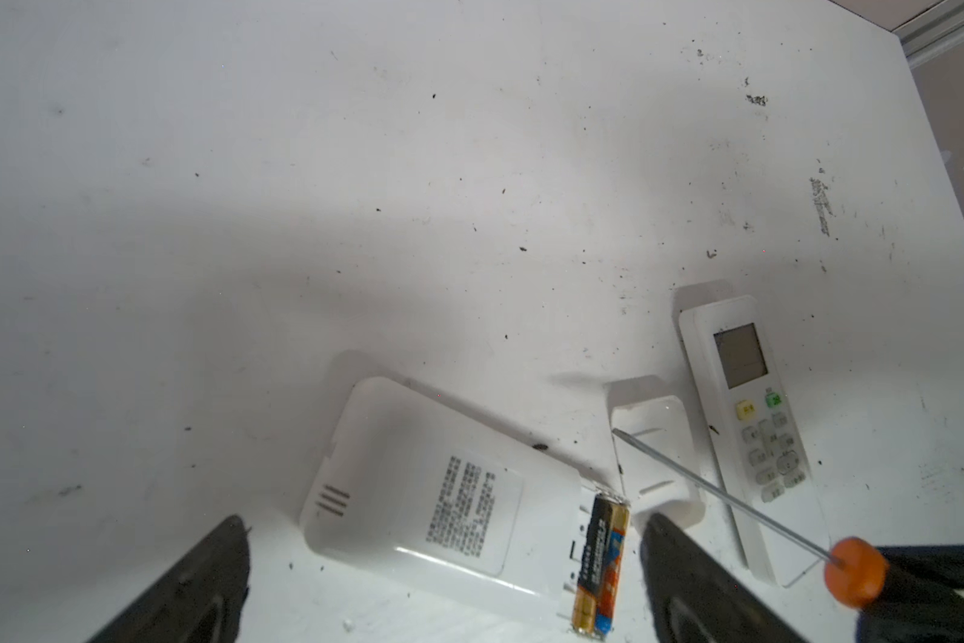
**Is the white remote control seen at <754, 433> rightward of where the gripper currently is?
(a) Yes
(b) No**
a

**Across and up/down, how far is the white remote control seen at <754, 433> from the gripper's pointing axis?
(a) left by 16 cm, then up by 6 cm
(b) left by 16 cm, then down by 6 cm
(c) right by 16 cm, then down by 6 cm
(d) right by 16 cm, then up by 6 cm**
c

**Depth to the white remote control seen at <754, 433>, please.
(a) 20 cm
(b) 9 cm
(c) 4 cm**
a

